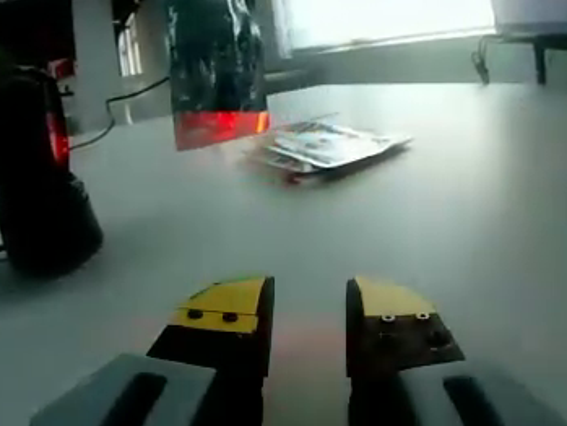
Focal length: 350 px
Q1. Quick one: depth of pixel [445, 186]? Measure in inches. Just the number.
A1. 11.1

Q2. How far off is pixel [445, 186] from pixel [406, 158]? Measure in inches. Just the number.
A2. 4.2

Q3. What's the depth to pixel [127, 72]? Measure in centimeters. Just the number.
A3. 450.2

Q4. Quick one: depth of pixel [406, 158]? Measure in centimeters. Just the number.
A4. 38.1

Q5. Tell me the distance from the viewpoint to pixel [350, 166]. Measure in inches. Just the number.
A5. 15.3

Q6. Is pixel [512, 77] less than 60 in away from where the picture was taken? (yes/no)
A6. yes

